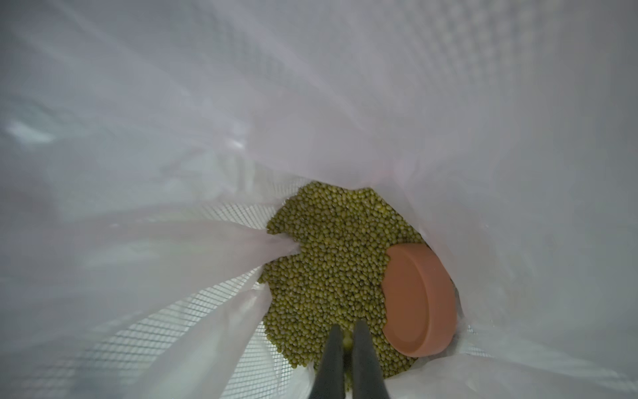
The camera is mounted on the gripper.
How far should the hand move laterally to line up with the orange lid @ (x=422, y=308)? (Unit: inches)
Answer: The TCP must translate sideways to align with the orange lid @ (x=422, y=308), by 2.4 inches to the right.
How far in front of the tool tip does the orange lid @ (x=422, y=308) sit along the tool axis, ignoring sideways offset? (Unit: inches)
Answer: The remaining forward travel before the fingers are even with the orange lid @ (x=422, y=308) is 2.1 inches.
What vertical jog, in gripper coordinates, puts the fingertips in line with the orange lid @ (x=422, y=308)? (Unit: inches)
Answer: The gripper's vertical error to the orange lid @ (x=422, y=308), expressed in its own frame, is 1.8 inches down.
